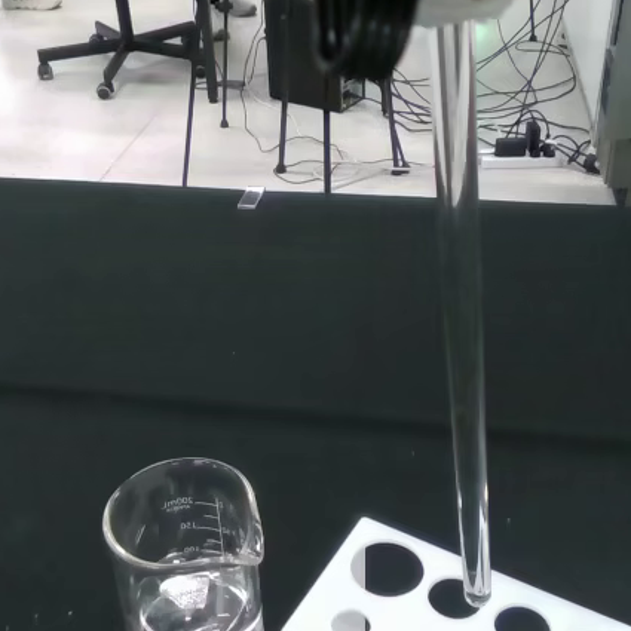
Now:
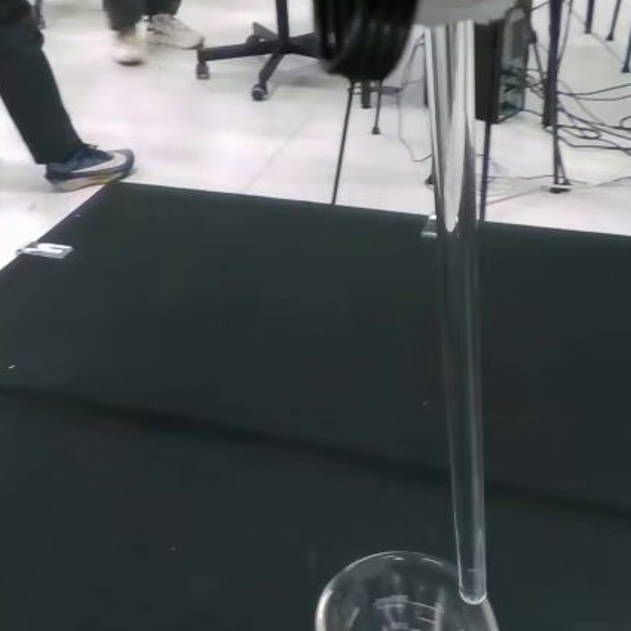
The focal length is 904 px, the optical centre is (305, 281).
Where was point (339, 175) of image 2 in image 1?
[187, 169]
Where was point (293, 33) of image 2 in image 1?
[136, 31]
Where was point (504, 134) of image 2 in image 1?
[346, 122]
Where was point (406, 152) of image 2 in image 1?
[254, 143]
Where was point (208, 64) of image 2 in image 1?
[51, 64]
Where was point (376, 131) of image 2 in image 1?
[224, 124]
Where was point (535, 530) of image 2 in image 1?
[324, 448]
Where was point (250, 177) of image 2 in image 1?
[99, 175]
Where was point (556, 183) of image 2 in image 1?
[395, 166]
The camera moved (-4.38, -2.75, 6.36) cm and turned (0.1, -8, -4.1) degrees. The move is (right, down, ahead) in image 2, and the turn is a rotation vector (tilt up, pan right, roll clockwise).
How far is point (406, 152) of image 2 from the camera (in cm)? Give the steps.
In image 1: (254, 143)
Lens distortion: small
Without the rotation = (254, 143) rotated by (-0.1, 8, 4.1) degrees = (390, 145)
Disparity in x = 390 − 406 = -16 px
Pixels from centre = 390 − 305 = 85 px
Depth = (focal length × move right − pixels from centre × move ahead) ÷ disparity = (904 × (-4.38) − 85 × 6.36) ÷ (-16) = (-3959.52 − 540.6) ÷ (-16) = -4500.12 ÷ (-16) = 281.3 cm
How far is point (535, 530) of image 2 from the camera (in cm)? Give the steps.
In image 1: (324, 448)
Lens distortion: small
Without the rotation = (324, 448) rotated by (-0.1, 8, 4.1) degrees = (439, 457)
Disparity in x = 439 − 535 = -96 px
Pixels from centre = 439 − 305 = 134 px
Depth = (focal length × move right − pixels from centre × move ahead) ÷ disparity = (904 × (-4.38) − 134 × 6.36) ÷ (-96) = (-3959.52 − 852.24) ÷ (-96) = -4811.76 ÷ (-96) = 50.1 cm
